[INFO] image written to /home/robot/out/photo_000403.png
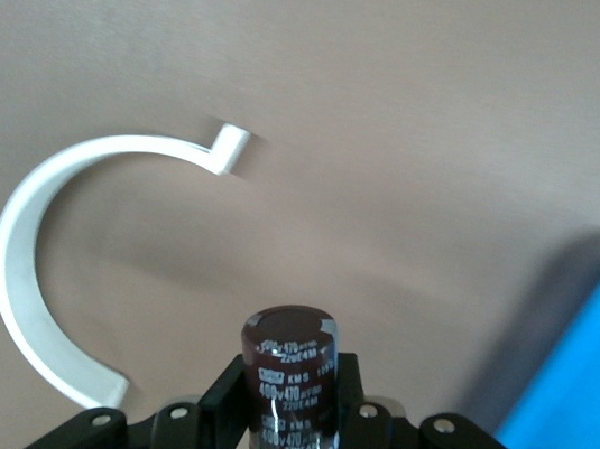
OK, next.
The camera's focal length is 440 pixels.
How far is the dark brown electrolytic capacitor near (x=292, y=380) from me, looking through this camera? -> About 125 mm.
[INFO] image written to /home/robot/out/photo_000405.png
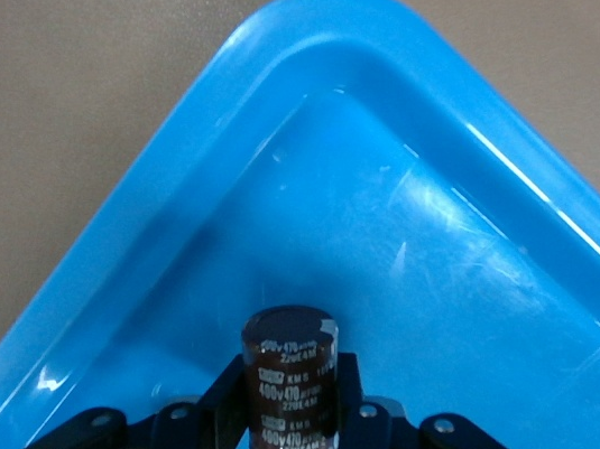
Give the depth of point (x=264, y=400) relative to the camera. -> About 129 mm.
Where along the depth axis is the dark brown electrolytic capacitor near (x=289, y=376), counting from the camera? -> About 125 mm.
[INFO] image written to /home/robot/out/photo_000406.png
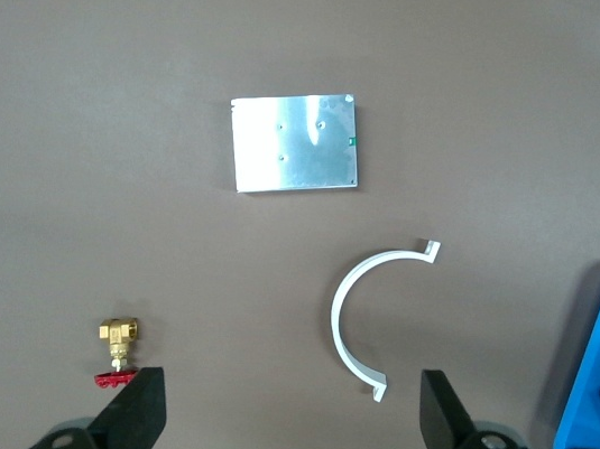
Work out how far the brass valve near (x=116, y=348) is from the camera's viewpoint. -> About 499 mm.
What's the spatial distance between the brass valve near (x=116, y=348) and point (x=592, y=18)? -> About 669 mm.
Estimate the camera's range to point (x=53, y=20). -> About 495 mm.
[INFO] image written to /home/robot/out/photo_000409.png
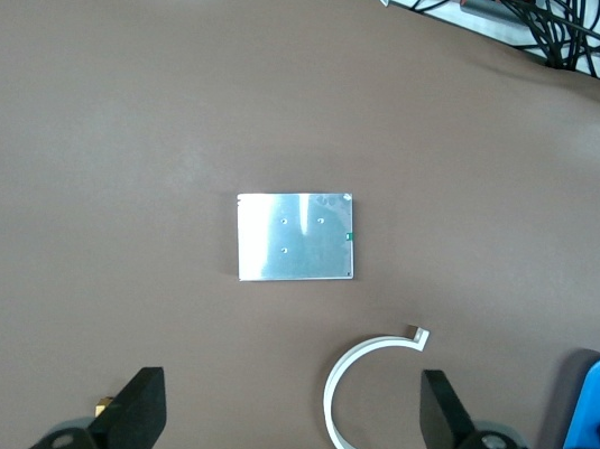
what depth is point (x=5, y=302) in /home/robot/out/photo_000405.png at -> About 164 mm.
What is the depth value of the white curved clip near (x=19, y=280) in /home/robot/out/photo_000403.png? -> About 247 mm.
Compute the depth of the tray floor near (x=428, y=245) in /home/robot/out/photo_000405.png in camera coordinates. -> About 153 mm.
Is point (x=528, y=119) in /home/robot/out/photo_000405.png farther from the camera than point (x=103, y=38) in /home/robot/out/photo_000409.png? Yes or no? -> No.
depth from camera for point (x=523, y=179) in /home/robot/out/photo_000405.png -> About 119 mm.
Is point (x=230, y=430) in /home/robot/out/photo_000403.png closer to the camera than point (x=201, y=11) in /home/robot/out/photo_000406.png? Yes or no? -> Yes.
